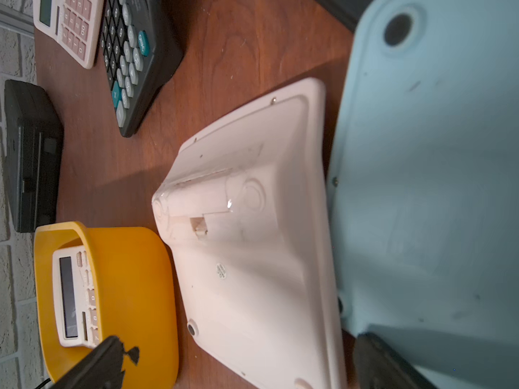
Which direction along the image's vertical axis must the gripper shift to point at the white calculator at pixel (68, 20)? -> Up.
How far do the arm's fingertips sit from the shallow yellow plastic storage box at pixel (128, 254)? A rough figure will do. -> 13 cm.
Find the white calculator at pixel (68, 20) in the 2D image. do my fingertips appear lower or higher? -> Lower.
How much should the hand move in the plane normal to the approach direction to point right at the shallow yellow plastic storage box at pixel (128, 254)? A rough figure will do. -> Left: 9 cm; down: 2 cm.
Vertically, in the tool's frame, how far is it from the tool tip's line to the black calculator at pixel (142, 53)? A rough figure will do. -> Up: 11 cm.
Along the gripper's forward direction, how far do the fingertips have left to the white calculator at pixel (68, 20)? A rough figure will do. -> 32 cm.
